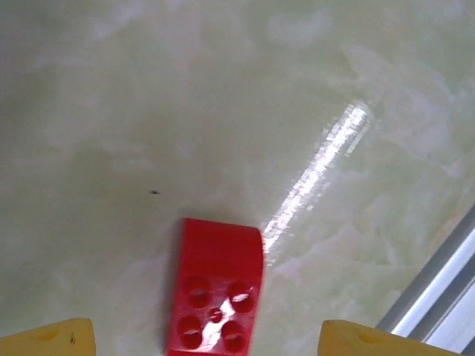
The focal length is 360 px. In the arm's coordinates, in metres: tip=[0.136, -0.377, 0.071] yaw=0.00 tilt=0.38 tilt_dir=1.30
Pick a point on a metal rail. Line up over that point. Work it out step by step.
Metal rail: pixel (458, 285)
Where the gripper would land: (195, 266)
Error right in the picture ~ 0.124 m
Error up in the picture ~ -0.017 m
Picture right, in the arm's axes = (cos(yaw), sin(yaw)) = (cos(0.00), sin(0.00)) = (1.000, 0.000)
Picture up, in the arm's axes = (-sin(yaw), cos(yaw)) = (0.000, 1.000)
Move = error right * picture right + error up * picture up = 0.124 * (1.000, 0.000) + (-0.017) * (0.000, 1.000) = (0.124, -0.017) m
New position = tip + move = (0.136, -0.377) + (0.124, -0.017) = (0.260, -0.394) m
Distance to move = sqrt(0.124**2 + (-0.017)**2) = 0.125 m
Already lined up (within 0.02 m)? 0.125 >= 0.02, so no
